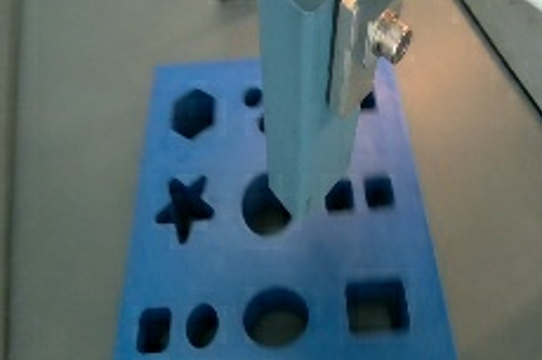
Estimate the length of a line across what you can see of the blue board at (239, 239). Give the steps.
True size: about 22.5 cm
Opposite edges: (130, 251), (425, 221)
Size in the image = sqrt((425 - 130)^2 + (251 - 221)^2) = 297 px
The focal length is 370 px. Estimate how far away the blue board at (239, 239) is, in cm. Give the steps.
Distance from the camera = focal length * true size / size in the image = 370 * 22.5 / 297 = 28.0 cm
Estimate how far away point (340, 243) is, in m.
0.277
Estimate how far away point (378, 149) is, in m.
0.313
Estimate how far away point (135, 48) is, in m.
0.433
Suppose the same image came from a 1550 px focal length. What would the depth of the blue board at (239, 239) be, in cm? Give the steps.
Distance from the camera = focal length * true size / size in the image = 1550 * 22.5 / 297 = 117.4 cm
